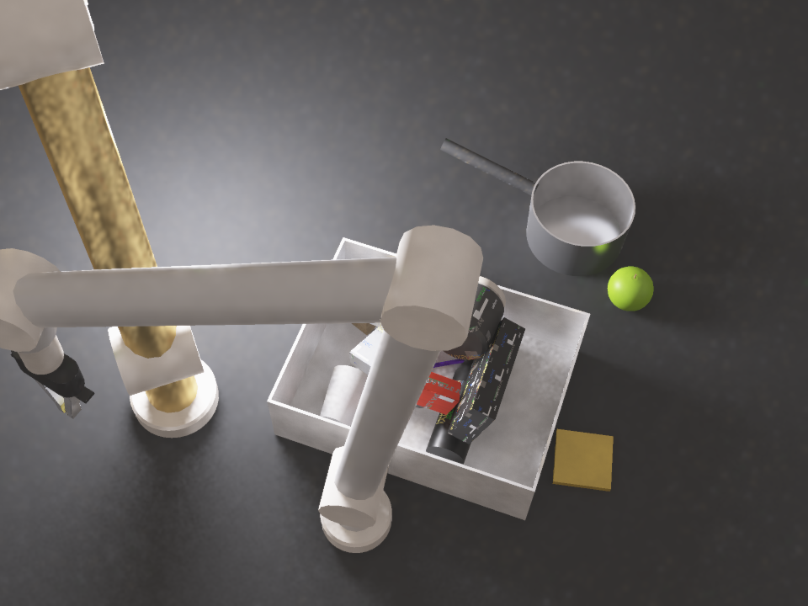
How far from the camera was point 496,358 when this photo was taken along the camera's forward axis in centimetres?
155.9

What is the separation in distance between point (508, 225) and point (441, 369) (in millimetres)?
303

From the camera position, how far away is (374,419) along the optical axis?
1193 millimetres

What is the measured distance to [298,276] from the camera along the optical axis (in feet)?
3.325

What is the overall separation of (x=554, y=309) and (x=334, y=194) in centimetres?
46.7

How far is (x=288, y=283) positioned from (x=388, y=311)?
118 millimetres

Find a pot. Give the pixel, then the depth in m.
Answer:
(568, 211), 1.868 m

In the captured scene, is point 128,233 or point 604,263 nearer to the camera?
point 128,233

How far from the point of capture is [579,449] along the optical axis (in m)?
1.642

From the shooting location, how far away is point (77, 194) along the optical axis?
124.2 centimetres

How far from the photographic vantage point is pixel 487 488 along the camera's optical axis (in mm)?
1541

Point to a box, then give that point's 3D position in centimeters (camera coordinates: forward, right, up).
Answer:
(486, 383), at (153.1, 11.7, -11.4)

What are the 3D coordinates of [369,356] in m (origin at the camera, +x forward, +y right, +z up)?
(1.627, -0.053, -0.080)

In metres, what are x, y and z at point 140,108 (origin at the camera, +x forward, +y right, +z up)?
(1.977, -0.482, 0.356)

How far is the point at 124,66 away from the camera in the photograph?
6.651 ft

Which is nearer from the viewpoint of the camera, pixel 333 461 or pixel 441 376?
pixel 333 461

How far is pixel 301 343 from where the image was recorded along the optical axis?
163.0 cm

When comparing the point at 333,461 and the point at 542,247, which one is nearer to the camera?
the point at 333,461

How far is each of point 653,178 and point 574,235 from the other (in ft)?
0.642
